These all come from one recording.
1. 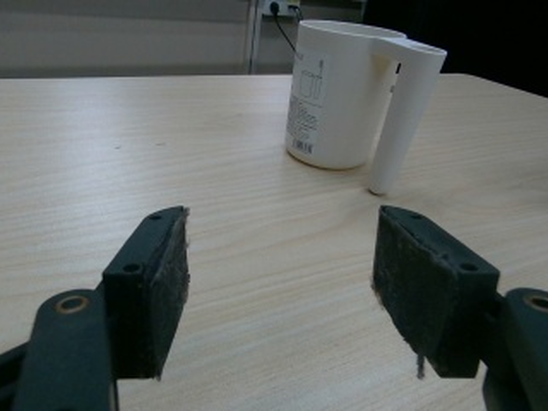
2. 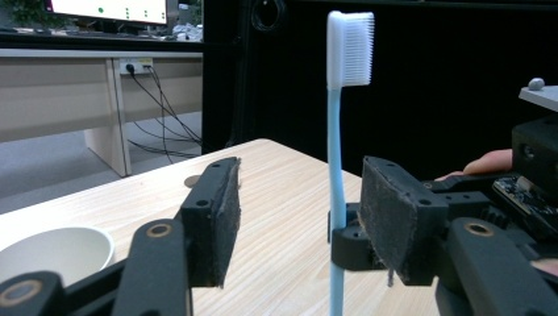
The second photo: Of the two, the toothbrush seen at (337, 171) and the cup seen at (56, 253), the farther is the cup.
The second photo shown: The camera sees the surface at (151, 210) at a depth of 39.3 cm.
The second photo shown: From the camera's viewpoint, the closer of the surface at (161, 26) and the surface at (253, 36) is the surface at (253, 36).
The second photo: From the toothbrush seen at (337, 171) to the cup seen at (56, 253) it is 21.8 cm.
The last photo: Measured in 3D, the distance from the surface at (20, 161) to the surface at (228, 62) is 131.6 cm.
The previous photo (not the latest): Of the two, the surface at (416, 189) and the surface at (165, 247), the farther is the surface at (416, 189).
